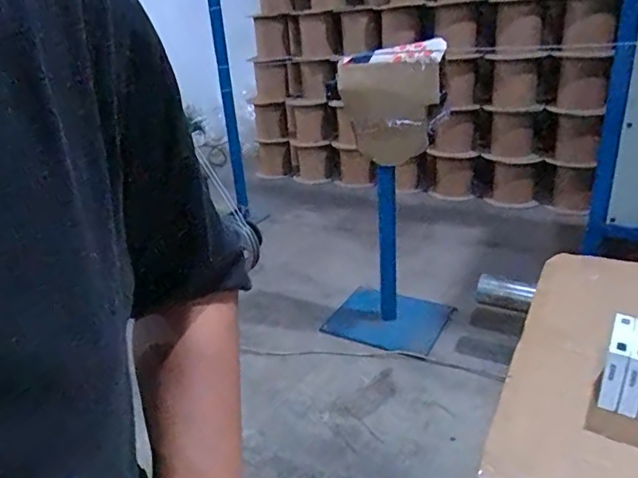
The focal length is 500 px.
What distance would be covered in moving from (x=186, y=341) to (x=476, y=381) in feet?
5.157

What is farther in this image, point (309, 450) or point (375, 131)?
point (375, 131)

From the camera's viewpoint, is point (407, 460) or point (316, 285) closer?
point (407, 460)

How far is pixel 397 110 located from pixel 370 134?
0.175 meters

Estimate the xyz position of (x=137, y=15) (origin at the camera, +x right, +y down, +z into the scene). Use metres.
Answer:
(-0.096, -0.118, 0.265)

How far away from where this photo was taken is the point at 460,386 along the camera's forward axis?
175.5 cm

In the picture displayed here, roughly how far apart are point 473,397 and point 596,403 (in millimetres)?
1112

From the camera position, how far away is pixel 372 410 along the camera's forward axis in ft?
5.535

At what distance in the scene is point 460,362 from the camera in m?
1.887

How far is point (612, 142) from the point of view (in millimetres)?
1834

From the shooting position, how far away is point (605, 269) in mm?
961

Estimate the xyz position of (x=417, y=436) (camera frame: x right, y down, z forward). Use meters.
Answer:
(0.304, 0.609, 1.545)

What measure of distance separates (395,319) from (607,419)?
153.9 centimetres

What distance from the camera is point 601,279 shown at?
37.39 inches

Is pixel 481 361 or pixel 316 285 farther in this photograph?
pixel 316 285

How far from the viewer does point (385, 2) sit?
2656 millimetres

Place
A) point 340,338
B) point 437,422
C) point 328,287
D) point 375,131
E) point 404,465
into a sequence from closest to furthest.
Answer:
point 404,465
point 437,422
point 375,131
point 340,338
point 328,287

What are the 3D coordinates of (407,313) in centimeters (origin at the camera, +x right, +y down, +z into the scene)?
(39.4, 33.1, 223.2)

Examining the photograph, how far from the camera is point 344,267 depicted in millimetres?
2448

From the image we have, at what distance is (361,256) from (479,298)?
0.625m

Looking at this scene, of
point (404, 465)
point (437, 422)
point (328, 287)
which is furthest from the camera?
point (328, 287)

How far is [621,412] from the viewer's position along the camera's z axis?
2.029ft

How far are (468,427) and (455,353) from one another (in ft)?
1.512
